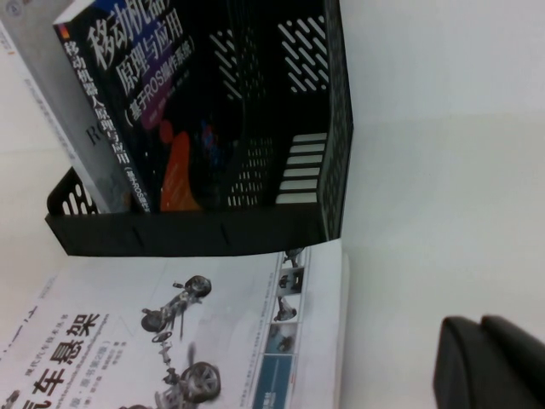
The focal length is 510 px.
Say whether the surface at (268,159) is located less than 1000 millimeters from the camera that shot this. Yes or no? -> yes
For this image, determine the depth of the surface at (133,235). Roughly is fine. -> 451 millimeters
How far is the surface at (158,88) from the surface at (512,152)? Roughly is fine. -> 371 millimeters
